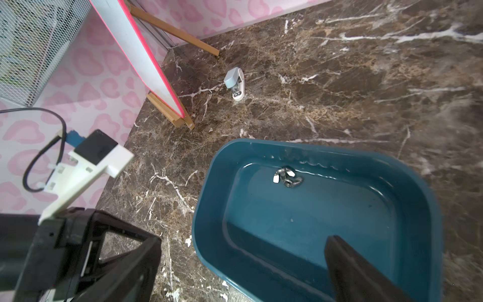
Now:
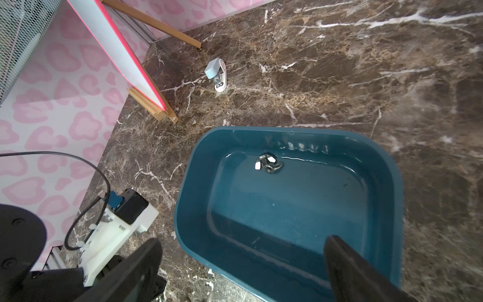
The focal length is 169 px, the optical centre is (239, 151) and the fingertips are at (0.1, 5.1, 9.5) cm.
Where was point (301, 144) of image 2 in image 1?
[323, 161]
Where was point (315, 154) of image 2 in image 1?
[338, 172]
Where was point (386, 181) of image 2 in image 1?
[420, 208]
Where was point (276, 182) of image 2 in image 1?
[295, 197]
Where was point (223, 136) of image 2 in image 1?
[240, 147]
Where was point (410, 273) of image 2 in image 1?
out of view
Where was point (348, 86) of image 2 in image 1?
[374, 102]
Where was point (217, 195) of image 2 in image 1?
[233, 206]
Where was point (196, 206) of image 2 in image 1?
[212, 216]
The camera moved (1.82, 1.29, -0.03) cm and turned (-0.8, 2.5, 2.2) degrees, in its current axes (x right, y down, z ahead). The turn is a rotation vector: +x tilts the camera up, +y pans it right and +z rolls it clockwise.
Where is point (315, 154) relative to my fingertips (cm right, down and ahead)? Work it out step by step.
In image 1: (338, 172)
Lens distortion: small
Without the rotation = (338, 172) rotated by (0.8, -2.5, -2.2) degrees = (329, 166)
Disparity in x = 329 − 315 = 14 px
Pixels from centre = 329 − 239 = 90 px
Depth = (focal length × move right − pixels from centre × move ahead) ÷ disparity = (169 × 1.82 − 90 × (-0.03)) ÷ 14 = (307.58 − (-2.7)) ÷ 14 = 310.28 ÷ 14 = 22.2 cm
Right of the camera = (x − centre x) × depth ÷ focal length = (315 − 239) × 22.2 ÷ 169 = 10.0 cm
Down from the camera = (y − centre y) × depth ÷ focal length = (154 − 151) × 22.2 ÷ 169 = 0.4 cm
Offset = (right, down, depth) − fingertips = (10.0, 0.4, 22.2) − (0.1, 5.1, 9.5) = (9.9, -4.7, 12.7) cm
Between the fingers? no
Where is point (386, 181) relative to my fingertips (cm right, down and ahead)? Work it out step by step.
In image 1: (420, 208)
Lens distortion: small
Without the rotation = (420, 208) rotated by (0.8, -2.5, -2.2) degrees = (406, 196)
Disparity in x = 406 − 386 = 20 px
Pixels from centre = 406 − 239 = 167 px
Depth = (focal length × move right − pixels from centre × move ahead) ÷ disparity = (169 × 1.82 − 167 × (-0.03)) ÷ 20 = (307.58 − (-5.01)) ÷ 20 = 312.59 ÷ 20 = 15.6 cm
Right of the camera ≈ 13.6 cm
Down from the camera ≈ 2.6 cm
Offset = (right, down, depth) − fingertips = (13.6, 2.6, 15.6) − (0.1, 5.1, 9.5) = (13.5, -2.5, 6.1) cm
Between the fingers? no
